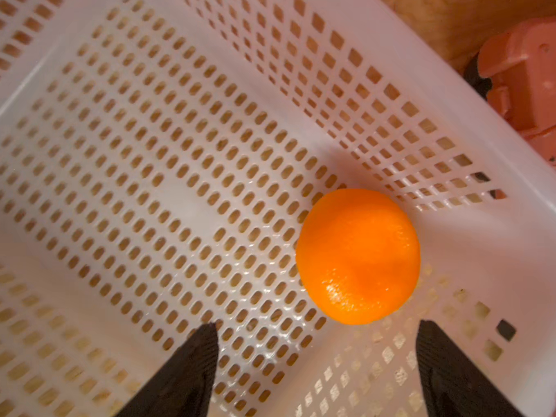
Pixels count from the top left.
Were the pale perforated basket near (x=551, y=214) exchanged with an item placed at the very middle of the picture, in which direction, right or left, would the item be carried? Answer: right
If a pan meant to centre the pale perforated basket near (x=551, y=214) went the wrong way, which edge of the view would the pale perforated basket near (x=551, y=214) drift toward, left or right? Answer: right
